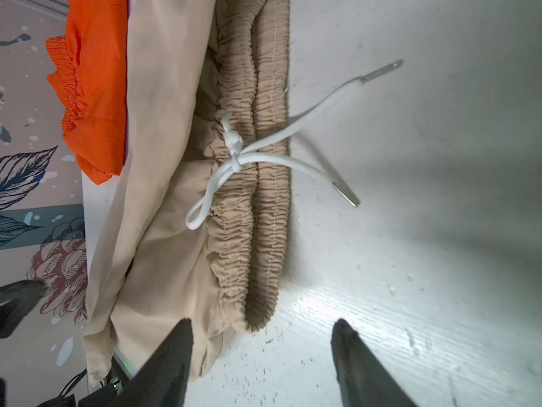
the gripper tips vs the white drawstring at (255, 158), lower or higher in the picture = lower
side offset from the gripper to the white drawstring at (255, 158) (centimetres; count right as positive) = -0.3
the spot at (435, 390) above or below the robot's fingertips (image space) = below
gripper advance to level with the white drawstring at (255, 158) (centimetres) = 9.0
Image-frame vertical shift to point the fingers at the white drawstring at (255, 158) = up
